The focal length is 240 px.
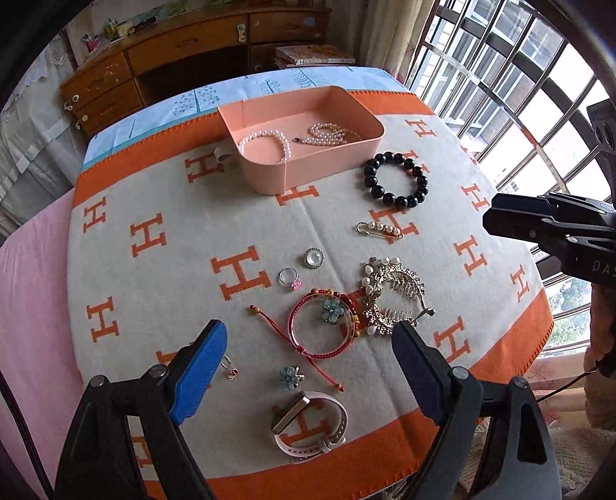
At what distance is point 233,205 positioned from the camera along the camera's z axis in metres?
0.239

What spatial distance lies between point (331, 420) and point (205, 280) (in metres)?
0.175

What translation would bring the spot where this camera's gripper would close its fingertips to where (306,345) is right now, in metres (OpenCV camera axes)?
(0.000, 0.040, 0.068)

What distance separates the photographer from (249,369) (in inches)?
7.35

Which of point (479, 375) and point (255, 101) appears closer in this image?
point (479, 375)

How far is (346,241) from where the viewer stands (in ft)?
0.776

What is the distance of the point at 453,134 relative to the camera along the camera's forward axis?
0.336 meters

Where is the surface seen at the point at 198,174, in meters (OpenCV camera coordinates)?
(-0.131, -0.105, 0.250)

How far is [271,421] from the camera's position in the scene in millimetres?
172

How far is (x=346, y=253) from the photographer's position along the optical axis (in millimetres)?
232

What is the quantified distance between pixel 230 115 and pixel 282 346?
0.906 ft

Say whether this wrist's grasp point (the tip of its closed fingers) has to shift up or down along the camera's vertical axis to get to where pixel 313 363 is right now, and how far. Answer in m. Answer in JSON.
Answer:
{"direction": "down", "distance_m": 0.054}

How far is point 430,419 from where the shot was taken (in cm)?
17.9

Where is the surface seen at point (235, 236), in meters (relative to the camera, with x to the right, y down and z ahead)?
(-0.071, -0.025, 0.228)

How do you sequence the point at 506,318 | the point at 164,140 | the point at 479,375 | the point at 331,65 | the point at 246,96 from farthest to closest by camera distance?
the point at 331,65 > the point at 246,96 > the point at 164,140 > the point at 506,318 > the point at 479,375

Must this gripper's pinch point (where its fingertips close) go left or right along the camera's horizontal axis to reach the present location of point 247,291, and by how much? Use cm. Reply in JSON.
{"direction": "left", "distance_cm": 5.3}

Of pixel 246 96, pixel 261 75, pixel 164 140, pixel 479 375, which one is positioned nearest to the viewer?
pixel 479 375

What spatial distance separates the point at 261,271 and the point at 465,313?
22.8cm

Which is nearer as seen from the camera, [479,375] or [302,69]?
[479,375]

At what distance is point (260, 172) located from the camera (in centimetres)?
21.2

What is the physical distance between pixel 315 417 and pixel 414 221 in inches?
9.19

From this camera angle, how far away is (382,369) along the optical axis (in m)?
0.196

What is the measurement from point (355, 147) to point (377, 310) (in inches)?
6.70

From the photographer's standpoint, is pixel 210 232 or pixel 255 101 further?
pixel 255 101

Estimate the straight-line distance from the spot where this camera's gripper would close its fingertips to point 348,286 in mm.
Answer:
99

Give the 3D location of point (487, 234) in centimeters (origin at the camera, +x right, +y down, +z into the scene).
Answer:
(25.7, -3.8, 26.3)

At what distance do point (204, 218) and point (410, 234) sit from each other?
22.6 cm
